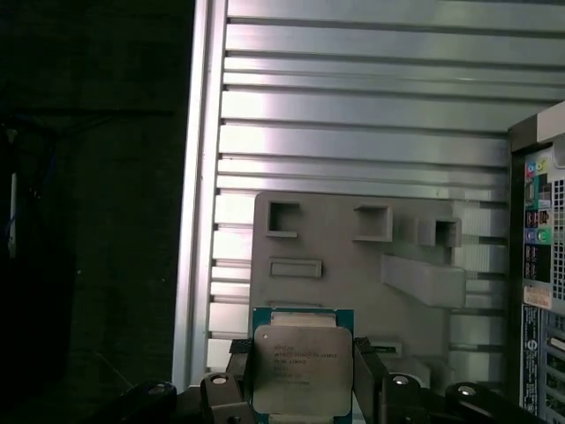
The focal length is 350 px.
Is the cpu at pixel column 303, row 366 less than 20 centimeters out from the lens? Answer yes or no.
Yes
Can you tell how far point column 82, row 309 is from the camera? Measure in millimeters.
1210 millimeters
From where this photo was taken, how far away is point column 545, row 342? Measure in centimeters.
35.3 centimeters
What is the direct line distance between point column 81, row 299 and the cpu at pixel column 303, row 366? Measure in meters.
1.295 meters
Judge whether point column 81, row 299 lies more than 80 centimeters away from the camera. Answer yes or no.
Yes
